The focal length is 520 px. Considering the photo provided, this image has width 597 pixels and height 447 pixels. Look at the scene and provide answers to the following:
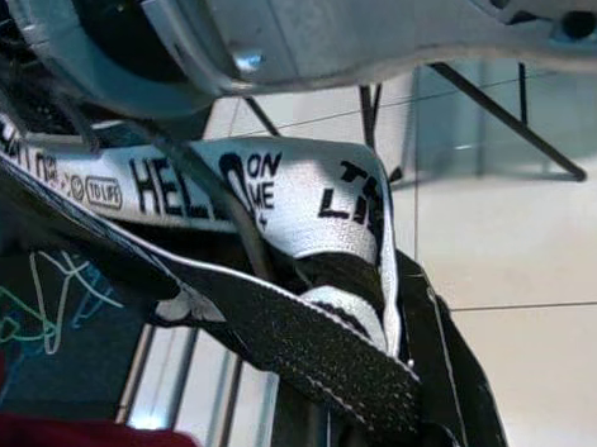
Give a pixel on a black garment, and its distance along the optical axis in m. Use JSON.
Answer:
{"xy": [347, 376], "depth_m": 0.064}

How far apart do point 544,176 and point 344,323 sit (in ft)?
3.52

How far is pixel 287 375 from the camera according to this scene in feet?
0.23

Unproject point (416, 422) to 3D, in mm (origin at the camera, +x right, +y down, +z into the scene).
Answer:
(15, 25, 64)

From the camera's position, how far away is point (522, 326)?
884 mm

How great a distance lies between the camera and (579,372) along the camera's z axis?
813 millimetres

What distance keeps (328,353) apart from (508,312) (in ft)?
3.07

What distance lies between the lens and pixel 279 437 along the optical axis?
0.07m

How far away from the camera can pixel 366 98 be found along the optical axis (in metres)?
0.91

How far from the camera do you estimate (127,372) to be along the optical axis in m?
1.19

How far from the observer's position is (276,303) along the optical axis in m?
0.07

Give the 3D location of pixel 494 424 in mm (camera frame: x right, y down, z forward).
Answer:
(25, 26, 64)

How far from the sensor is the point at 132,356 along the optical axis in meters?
1.21
